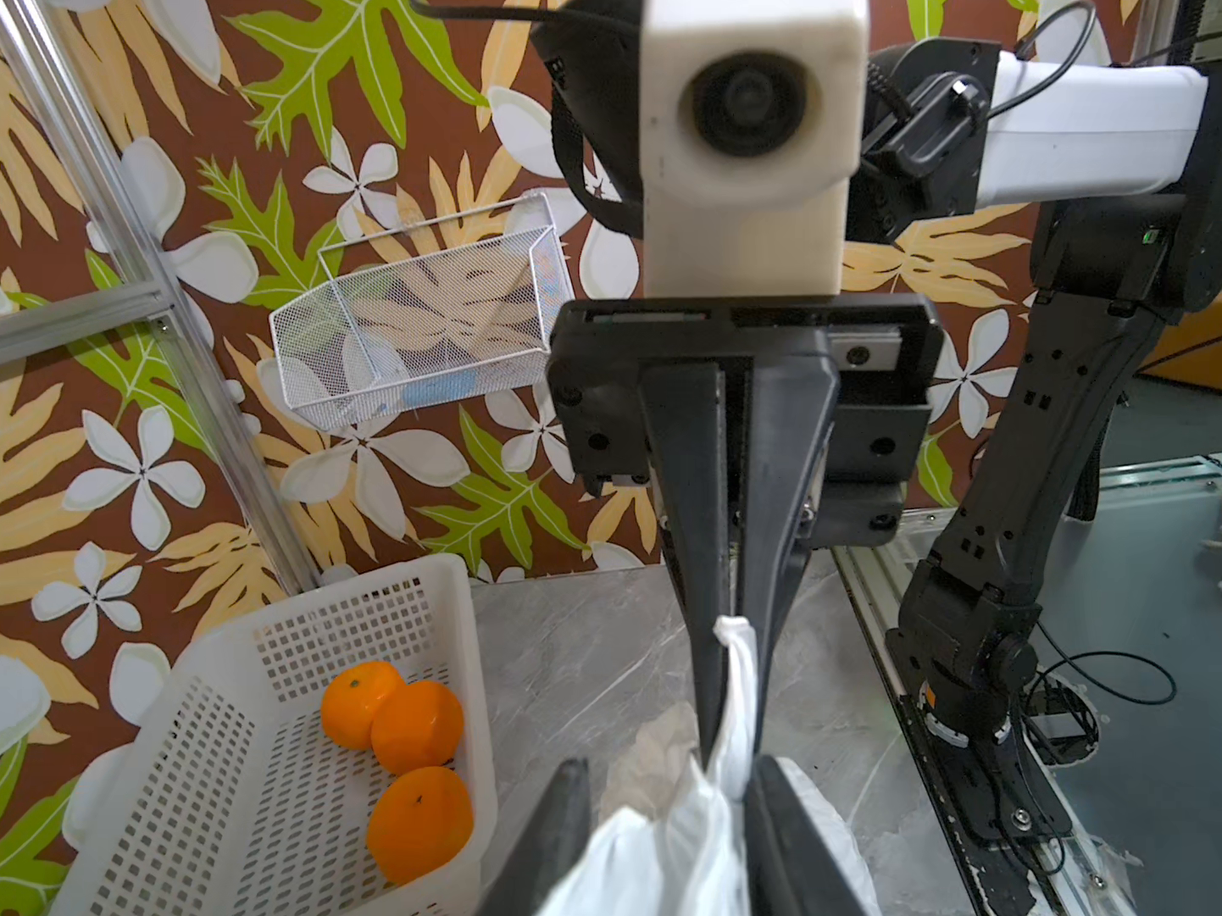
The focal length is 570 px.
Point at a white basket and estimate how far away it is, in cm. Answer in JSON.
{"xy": [426, 329], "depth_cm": 65.2}
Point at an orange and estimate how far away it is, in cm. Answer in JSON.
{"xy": [370, 681], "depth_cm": 53.9}
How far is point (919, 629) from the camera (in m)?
0.445
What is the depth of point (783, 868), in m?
0.072
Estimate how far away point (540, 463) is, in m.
0.730
